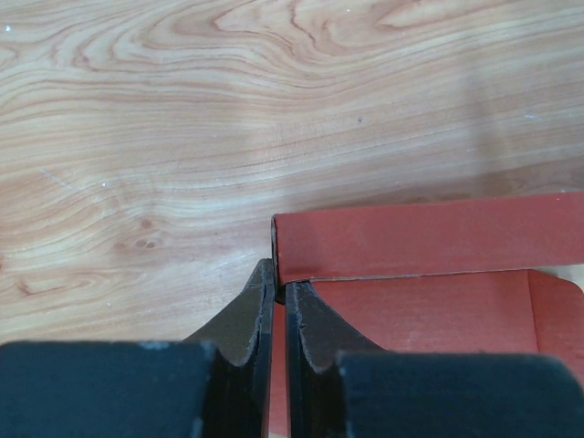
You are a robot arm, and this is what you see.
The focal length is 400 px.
Input: what is distance of the point at (x=447, y=328) to the camera
A. 8 inches
B. 14 inches
Output: A
Input: i need the depth for the point at (x=495, y=297)
A. 14 inches
B. 8 inches
Output: B
Input: How far from the camera would you say the point at (x=91, y=171) is?
A. 4 inches
B. 8 inches
C. 16 inches
D. 32 inches
Output: B
Input: Estimate depth: the point at (x=166, y=302).
A. 14 inches
B. 3 inches
C. 5 inches
D. 8 inches
Output: D
Input: For this image, determine the depth of the point at (x=87, y=154).
A. 8 inches
B. 26 inches
C. 15 inches
D. 5 inches
Output: A
Input: What's the depth of the point at (x=208, y=76) in this frame?
A. 8 inches
B. 13 inches
C. 5 inches
D. 3 inches
Output: A
Input: Tell me the distance from the camera to the point at (x=554, y=28).
A. 4 inches
B. 8 inches
Output: B
